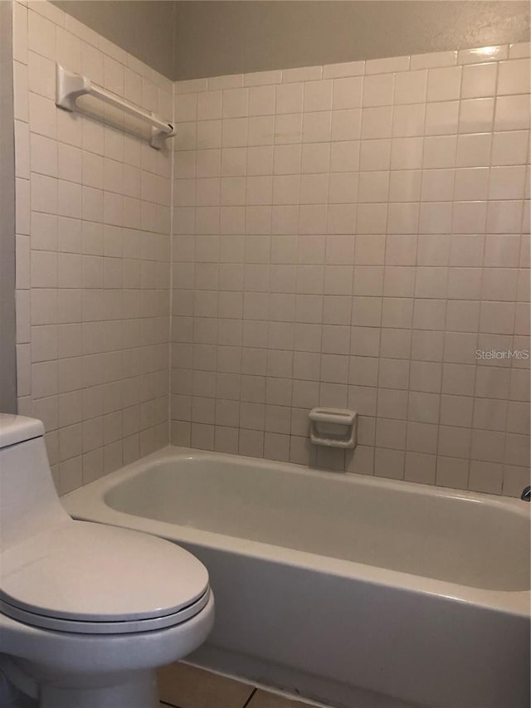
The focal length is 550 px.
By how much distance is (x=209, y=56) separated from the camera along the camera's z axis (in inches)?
90.6

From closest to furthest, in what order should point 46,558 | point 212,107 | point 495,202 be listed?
1. point 46,558
2. point 495,202
3. point 212,107

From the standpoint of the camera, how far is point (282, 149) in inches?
87.4

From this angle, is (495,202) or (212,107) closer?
(495,202)

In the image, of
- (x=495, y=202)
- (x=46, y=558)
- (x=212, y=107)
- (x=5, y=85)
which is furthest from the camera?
(x=212, y=107)

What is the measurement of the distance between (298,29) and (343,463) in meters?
1.71

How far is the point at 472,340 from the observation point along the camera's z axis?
79.9 inches

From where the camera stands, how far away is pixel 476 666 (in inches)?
55.0

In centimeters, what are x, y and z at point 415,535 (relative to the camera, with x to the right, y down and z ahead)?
(56, 68, 206)

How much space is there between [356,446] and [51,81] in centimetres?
167

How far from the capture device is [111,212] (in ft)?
6.70

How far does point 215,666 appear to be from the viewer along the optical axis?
5.78 feet

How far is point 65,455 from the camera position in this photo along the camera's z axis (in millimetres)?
1912

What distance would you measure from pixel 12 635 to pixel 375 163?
1865mm

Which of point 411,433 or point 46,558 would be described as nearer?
point 46,558

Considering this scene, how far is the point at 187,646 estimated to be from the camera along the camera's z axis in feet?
4.01

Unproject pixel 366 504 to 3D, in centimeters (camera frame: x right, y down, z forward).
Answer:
(39, 58, 215)

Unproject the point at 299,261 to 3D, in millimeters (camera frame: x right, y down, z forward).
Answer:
(139, -375, 2234)

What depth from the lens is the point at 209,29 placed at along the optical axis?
2279 mm

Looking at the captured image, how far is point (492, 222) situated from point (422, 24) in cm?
76

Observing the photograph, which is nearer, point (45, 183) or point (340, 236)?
point (45, 183)

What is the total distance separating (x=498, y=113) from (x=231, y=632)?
192 centimetres

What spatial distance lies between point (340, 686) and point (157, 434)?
1245mm
